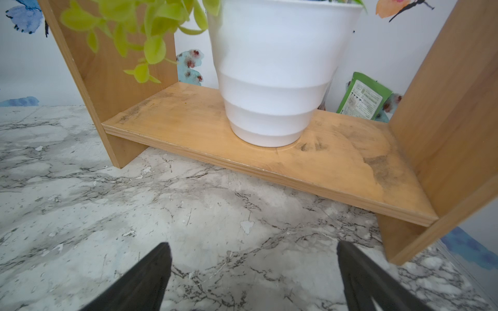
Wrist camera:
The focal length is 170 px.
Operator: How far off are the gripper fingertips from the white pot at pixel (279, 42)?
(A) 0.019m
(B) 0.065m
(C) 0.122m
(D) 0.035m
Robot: (C) 0.122m
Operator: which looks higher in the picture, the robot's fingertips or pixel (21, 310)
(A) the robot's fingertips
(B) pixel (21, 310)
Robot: (A) the robot's fingertips
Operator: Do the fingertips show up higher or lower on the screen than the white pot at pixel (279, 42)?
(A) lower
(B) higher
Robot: (A) lower
